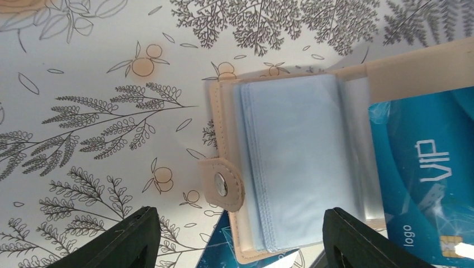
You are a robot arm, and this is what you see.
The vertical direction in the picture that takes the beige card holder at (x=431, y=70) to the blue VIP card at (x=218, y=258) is down.
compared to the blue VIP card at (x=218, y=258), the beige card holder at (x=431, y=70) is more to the right in this shot.
